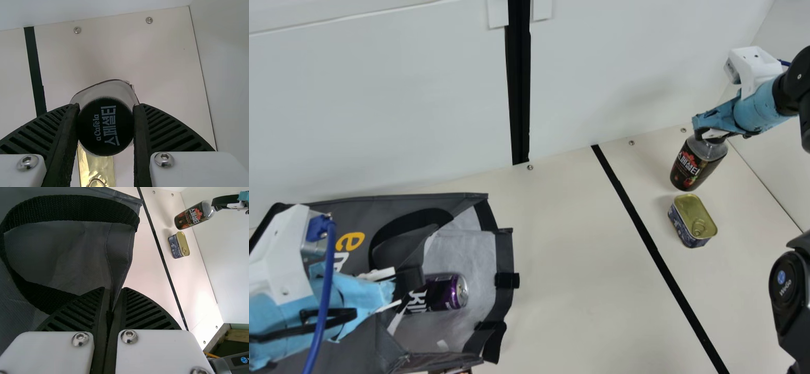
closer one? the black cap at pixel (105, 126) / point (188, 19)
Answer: The black cap at pixel (105, 126).
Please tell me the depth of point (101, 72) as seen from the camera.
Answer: 31.8 cm.
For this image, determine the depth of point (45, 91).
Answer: 30.6 cm.
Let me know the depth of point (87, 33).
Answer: 32.3 cm.
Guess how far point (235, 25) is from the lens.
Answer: 24.4 cm.
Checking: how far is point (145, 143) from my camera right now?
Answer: 7.9 cm.
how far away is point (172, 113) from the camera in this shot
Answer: 32.3 cm.
